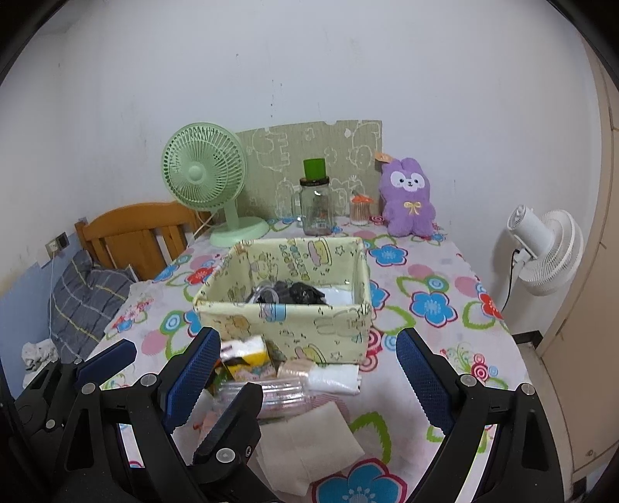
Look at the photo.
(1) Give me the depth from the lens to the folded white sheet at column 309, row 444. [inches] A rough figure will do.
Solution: 7 in
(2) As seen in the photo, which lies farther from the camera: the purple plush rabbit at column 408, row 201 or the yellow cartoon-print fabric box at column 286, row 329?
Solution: the purple plush rabbit
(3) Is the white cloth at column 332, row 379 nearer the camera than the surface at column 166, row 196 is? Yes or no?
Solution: yes
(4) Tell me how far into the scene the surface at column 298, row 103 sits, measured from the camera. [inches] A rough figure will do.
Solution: 21 in
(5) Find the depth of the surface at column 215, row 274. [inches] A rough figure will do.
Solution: 12 in
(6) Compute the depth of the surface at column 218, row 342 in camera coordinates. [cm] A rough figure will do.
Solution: 11 cm
